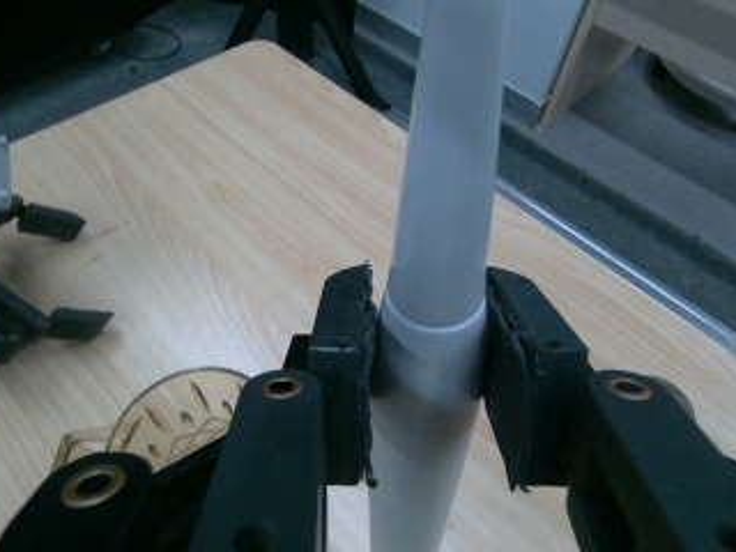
Input: What is the depth value of the spot at pixel (610, 293)?
Output: 407 millimetres
Input: What is the depth value of the white tube near (447, 196)?
Output: 77 millimetres
Input: What is the depth value of the spot at pixel (507, 205)?
Output: 456 millimetres
Input: What is the depth value of the spot at pixel (320, 65)?
Output: 1610 millimetres
Input: What is the depth value of the spot at pixel (472, 178)?
Output: 76 millimetres
